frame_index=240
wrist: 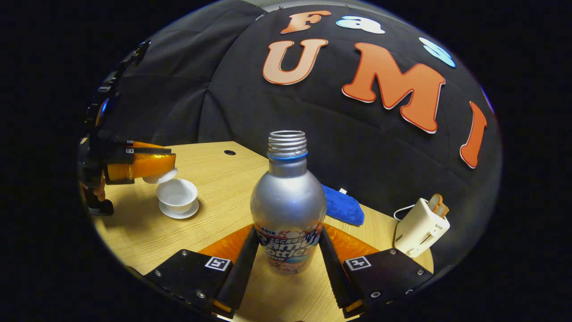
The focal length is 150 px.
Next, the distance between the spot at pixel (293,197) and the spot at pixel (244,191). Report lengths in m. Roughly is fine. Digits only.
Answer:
0.28
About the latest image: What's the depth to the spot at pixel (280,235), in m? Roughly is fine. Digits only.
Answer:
0.09
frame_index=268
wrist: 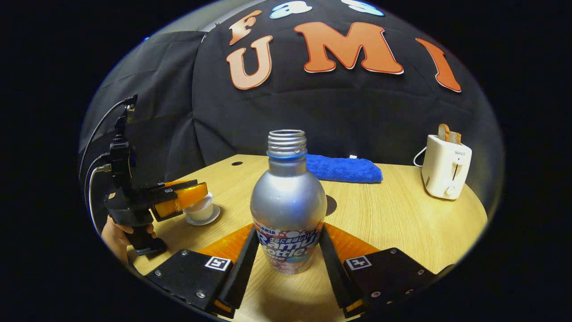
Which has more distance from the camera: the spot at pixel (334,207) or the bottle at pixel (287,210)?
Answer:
spot at pixel (334,207)
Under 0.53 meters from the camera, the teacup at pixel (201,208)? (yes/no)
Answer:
yes
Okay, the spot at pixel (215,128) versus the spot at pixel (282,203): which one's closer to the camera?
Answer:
spot at pixel (282,203)
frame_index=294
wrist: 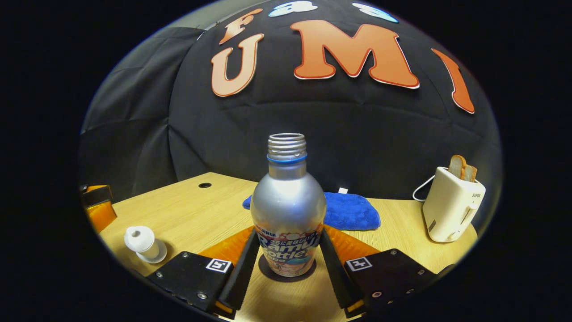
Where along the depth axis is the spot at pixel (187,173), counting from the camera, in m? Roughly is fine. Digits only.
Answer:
0.69
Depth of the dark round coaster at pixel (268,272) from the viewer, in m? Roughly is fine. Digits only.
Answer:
0.14
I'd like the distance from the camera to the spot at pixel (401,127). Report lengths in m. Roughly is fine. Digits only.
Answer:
0.30
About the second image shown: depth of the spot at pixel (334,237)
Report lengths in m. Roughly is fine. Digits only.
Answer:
0.11
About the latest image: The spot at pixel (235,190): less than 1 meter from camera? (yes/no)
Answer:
yes
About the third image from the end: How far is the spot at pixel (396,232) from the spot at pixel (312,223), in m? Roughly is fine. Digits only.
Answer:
0.40
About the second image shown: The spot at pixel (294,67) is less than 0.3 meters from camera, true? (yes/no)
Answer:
no
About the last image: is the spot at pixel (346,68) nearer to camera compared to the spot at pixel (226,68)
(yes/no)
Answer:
yes
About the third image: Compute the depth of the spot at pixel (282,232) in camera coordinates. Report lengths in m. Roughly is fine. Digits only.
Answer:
0.09
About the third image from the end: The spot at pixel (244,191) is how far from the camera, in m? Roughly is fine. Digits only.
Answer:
0.34
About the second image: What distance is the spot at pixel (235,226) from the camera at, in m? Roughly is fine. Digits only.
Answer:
0.24
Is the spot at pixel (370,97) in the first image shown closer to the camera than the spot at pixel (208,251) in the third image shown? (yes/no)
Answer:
no
